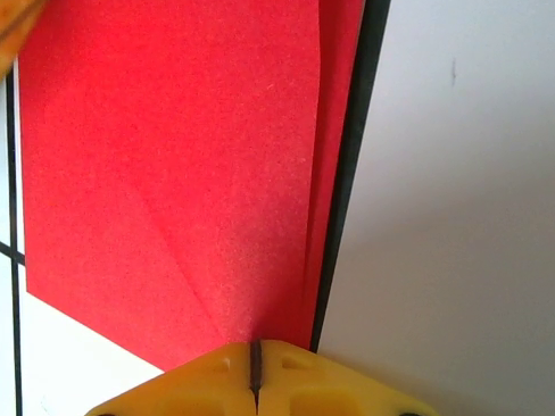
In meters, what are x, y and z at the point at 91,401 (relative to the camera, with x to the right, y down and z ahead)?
(-0.056, 0.058, 0.131)

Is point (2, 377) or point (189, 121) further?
point (2, 377)

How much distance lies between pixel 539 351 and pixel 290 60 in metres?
0.06

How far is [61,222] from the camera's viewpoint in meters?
0.12

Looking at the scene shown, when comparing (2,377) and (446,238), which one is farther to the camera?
(2,377)

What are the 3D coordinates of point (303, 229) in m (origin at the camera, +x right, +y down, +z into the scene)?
(0.005, 0.004, 0.083)

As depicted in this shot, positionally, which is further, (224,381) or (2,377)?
(2,377)

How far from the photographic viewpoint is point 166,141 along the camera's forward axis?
0.311ft

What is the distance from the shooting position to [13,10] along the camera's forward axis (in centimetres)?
9.1

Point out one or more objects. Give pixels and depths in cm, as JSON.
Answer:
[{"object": "folded sheet", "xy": [180, 151], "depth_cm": 9.4}]

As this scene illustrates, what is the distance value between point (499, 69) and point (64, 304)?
122mm

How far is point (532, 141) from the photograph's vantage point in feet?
0.21

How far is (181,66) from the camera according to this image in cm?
8.9

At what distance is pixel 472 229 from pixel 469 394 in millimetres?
28

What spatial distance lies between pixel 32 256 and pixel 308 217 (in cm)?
9.4

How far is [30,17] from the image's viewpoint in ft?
0.33

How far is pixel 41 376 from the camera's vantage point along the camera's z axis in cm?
14.3

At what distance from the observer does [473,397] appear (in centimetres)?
7.6
